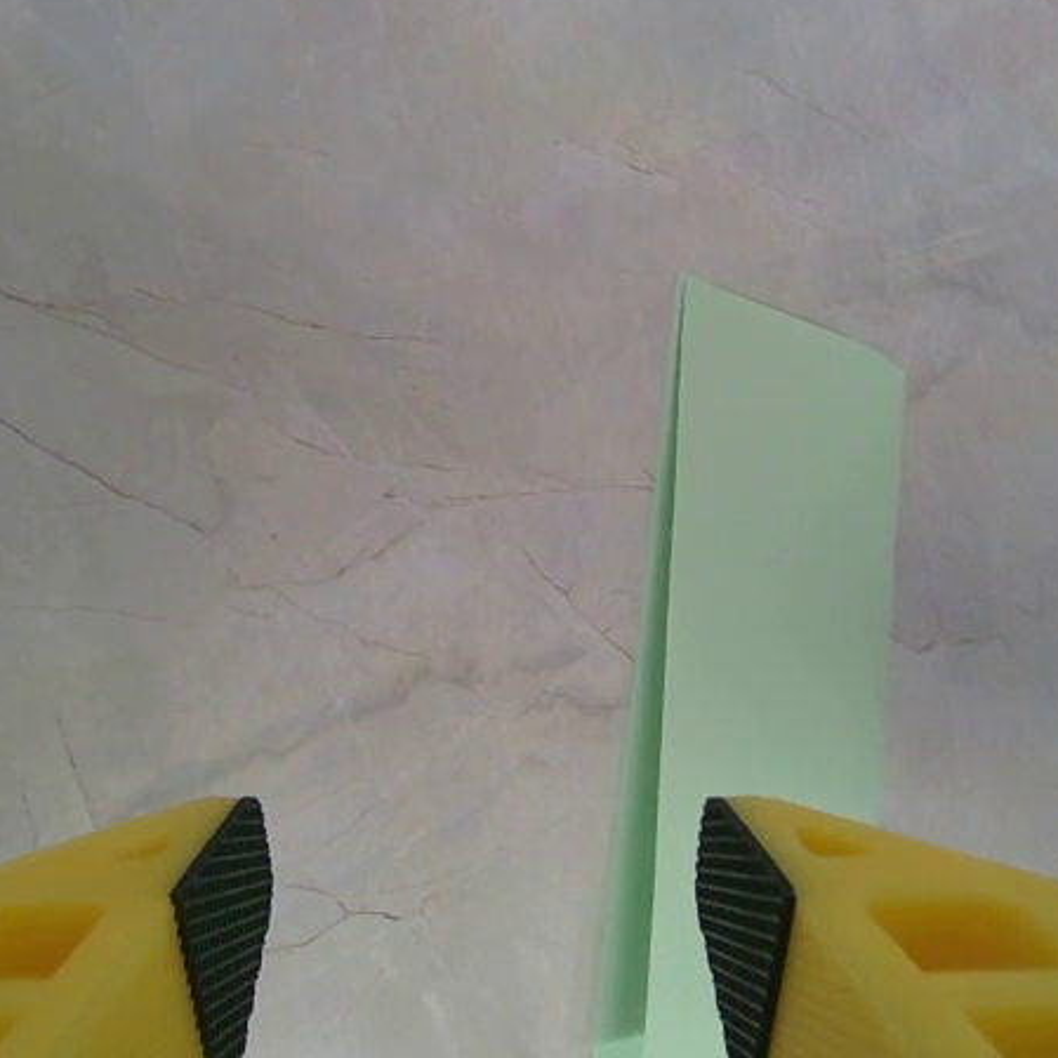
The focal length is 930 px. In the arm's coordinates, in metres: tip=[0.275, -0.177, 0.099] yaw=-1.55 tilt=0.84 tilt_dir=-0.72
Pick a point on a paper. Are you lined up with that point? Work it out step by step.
Paper: at (766, 604)
Going straight down, the gripper lands at: (190, 750)
Error right in the image ~ 0.154 m
Error up in the image ~ 0.025 m
Image right, in the arm's axes = (cos(yaw), sin(yaw)) = (cos(-1.55), sin(-1.55)) = (0.021, -1.000)
Image up, in the arm's axes = (-sin(yaw), cos(yaw)) = (1.000, 0.021)
Move = error right * image right + error up * image up = 0.154 * (0.021, -1.000) + 0.025 * (1.000, 0.021) = (0.028, -0.153) m
Goal = tip + move = (0.275, -0.177) + (0.028, -0.153) = (0.303, -0.330) m
Length of the move = sqrt(0.028**2 + (-0.153)**2) = 0.156 m
Lined up (within 0.02 m)? 0.156 >= 0.02, so no
